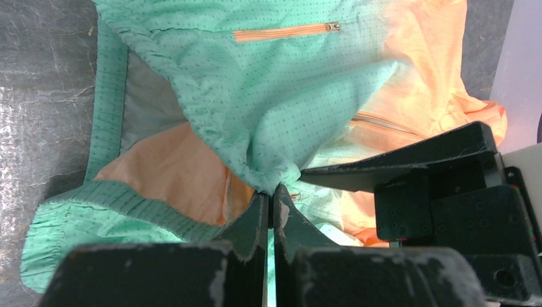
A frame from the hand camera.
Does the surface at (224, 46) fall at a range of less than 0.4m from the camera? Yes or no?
Yes
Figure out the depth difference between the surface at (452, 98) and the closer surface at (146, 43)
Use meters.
0.325m
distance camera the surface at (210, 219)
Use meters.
0.263m
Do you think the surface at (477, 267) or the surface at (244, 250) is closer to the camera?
The surface at (244, 250)
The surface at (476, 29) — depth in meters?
0.578m
